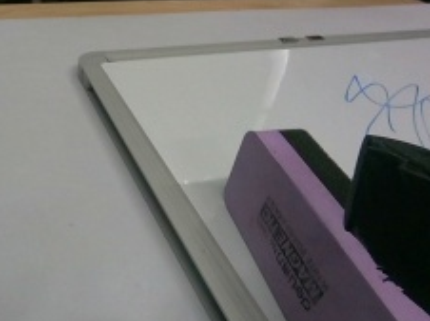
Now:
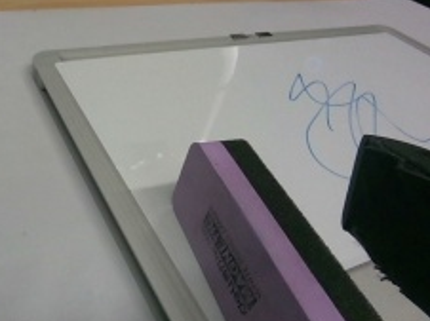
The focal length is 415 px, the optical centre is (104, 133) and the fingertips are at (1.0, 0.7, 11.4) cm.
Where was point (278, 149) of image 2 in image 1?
[337, 148]
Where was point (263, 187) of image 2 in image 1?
[325, 174]
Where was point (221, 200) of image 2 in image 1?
[280, 188]
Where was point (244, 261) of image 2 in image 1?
[307, 251]
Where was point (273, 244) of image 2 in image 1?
[340, 230]
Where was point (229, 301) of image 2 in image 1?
[290, 296]
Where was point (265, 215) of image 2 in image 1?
[330, 201]
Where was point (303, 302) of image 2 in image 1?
[379, 291]
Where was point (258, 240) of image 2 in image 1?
[323, 227]
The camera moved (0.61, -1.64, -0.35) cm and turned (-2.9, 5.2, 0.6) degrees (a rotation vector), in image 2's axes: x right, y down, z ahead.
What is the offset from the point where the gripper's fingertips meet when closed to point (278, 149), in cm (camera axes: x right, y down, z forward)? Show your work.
Same point in image 1: (337, 148)
Lens distortion: small
Corrected for the turn = (337, 148) rotated by (2.9, -5.2, -0.6) degrees = (290, 125)
Parallax in y = 125 - 149 = -24 px
Pixels from centre = 125 - 133 = -8 px
Depth = (focal length * move down - pixels from centre * move ahead) / parallax = (415 * (-1.64) - (-8) * (-0.35)) / (-24) = (-680.6 - 2.8) / (-24) = -683.4 / (-24) = 28.5 cm
Right of the camera = (x - centre x) * depth / focal length = (278 - 104) * 28.5 / 415 = 11.9 cm
Down from the camera = (y - centre y) * depth / focal length = (149 - 133) * 28.5 / 415 = 1.1 cm
Offset = (right, down, depth) - fingertips = (11.9, 1.1, 28.5) - (1.0, 0.7, 11.4) = (10.9, 0.4, 17.1) cm
If I closed now, would that point be between the fingertips? no
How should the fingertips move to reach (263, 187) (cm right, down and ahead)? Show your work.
Same point in image 1: (325, 174)
Lens distortion: small
Corrected for the turn = (325, 174) rotated by (2.9, -5.2, -0.6) degrees = (278, 150)
Parallax in y = 150 - 187 = -37 px
Pixels from centre = 150 - 133 = 17 px
Depth = (focal length * move down - pixels from centre * move ahead) / parallax = (415 * (-1.64) - 17 * (-0.35)) / (-37) = (-680.6 - (-5.95)) / (-37) = -674.65 / (-37) = 18.2 cm
Right of the camera = (x - centre x) * depth / focal length = (263 - 104) * 18.2 / 415 = 7.0 cm
Down from the camera = (y - centre y) * depth / focal length = (187 - 133) * 18.2 / 415 = 2.4 cm
Offset = (right, down, depth) - fingertips = (7.0, 2.4, 18.2) - (1.0, 0.7, 11.4) = (6.0, 1.7, 6.8) cm
If I closed now, would that point be between the fingertips? no
